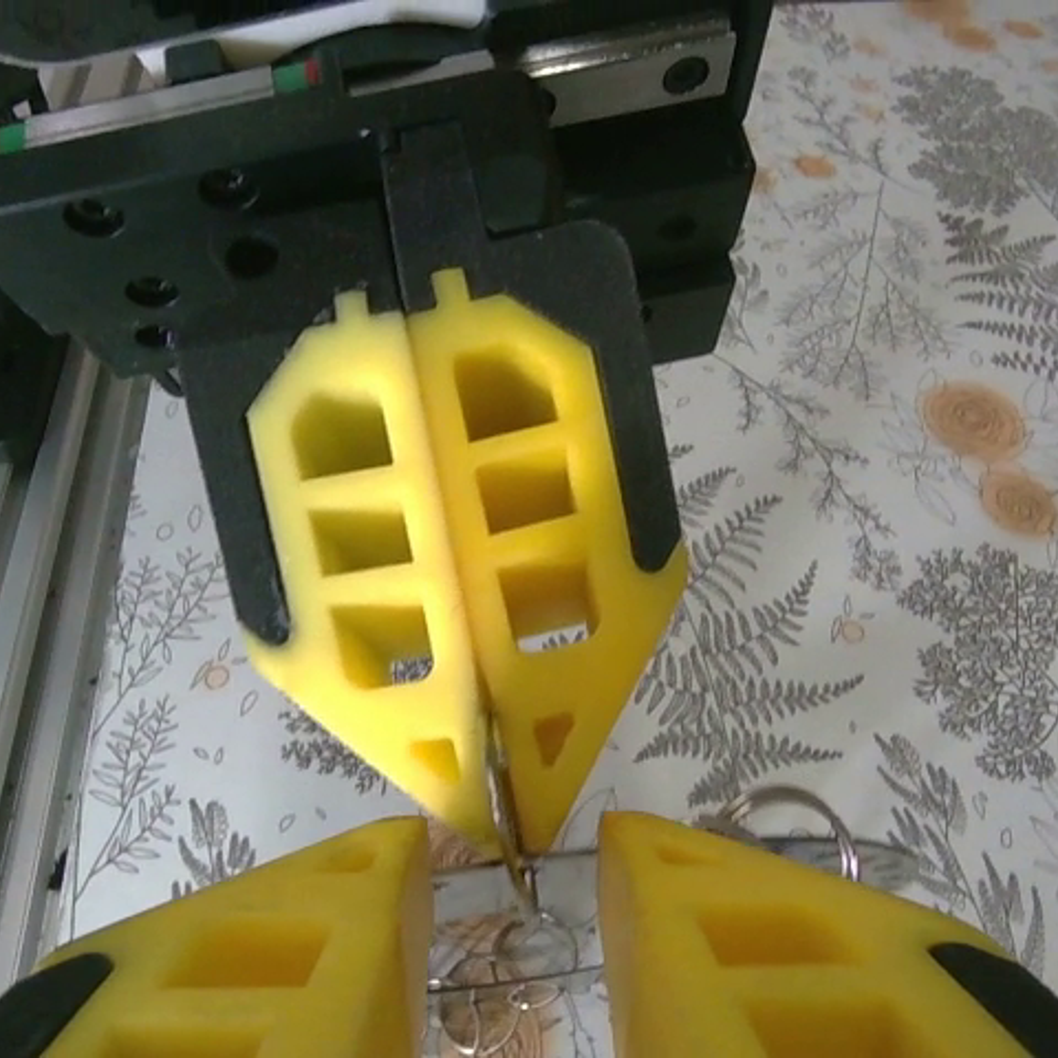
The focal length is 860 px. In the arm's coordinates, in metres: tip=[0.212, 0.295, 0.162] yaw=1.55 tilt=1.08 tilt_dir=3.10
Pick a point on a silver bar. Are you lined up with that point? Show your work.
Silver bar: pixel (60, 688)
Spot straight below the gripper: (514, 860)
Error right in the picture ≈ -0.137 m
Error up in the picture ≈ 0.099 m
Picture right, in the arm's axes = (cos(yaw), sin(yaw)) = (cos(1.55), sin(1.55)) = (0.021, 1.000)
Picture up, in the arm's axes = (-sin(yaw), cos(yaw)) = (-1.000, 0.021)
Move = error right × picture right + error up × picture up = -0.137 × (0.021, 1.000) + 0.099 × (-1.000, 0.021) = (-0.102, -0.135) m
New position = tip + move = (0.212, 0.295) + (-0.102, -0.135) = (0.110, 0.160) m
Length of the move = √((-0.102)² + (-0.135)²) = 0.169 m
Lined up (within 0.02 m)? 0.169 ≥ 0.02, so no
